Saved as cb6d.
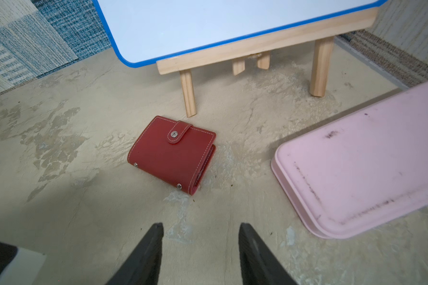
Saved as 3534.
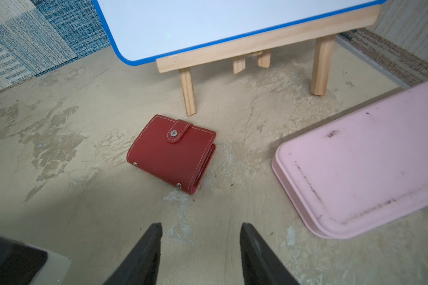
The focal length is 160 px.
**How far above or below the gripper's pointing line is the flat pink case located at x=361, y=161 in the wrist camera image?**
0.7 cm up

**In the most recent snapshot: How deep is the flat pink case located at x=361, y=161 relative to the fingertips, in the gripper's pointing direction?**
6.3 cm

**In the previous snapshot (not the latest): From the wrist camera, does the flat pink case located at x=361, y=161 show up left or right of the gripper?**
Right

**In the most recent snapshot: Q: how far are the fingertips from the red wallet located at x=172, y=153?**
12.5 cm

